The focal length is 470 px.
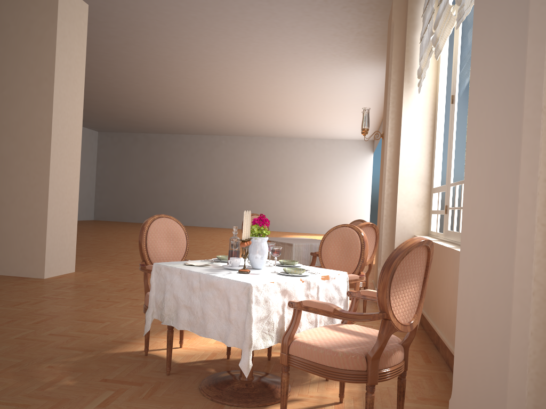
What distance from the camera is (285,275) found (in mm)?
2402

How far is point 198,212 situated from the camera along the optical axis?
20652 mm

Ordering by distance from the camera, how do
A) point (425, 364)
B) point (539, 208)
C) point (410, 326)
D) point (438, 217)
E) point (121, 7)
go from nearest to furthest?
point (539, 208), point (410, 326), point (425, 364), point (438, 217), point (121, 7)

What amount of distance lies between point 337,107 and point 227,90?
11.0 ft

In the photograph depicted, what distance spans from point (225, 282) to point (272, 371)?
1.01m

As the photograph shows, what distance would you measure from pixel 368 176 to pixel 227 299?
17.9 meters

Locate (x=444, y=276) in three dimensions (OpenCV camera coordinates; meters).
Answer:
(1.27, 0.49, 3.49)

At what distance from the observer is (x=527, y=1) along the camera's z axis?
112cm

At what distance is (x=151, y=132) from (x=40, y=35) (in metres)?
15.3

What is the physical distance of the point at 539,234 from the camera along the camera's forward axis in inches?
42.1

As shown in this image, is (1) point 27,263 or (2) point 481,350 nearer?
(2) point 481,350

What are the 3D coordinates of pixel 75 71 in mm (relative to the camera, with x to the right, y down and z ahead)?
(-2573, -1812, 6174)

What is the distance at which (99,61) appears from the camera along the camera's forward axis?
1033 centimetres

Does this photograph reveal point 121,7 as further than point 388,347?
Yes

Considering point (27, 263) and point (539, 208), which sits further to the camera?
point (27, 263)

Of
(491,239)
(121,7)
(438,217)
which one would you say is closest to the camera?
(491,239)

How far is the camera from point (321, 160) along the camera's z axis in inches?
781

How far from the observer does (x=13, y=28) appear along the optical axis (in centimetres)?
582

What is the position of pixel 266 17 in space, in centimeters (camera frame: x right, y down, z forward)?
(-10, -304, 743)

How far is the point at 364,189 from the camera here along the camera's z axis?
19557 millimetres

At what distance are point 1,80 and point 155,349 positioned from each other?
4.46m

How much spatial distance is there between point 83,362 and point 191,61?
8165 mm

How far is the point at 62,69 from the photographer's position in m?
5.89
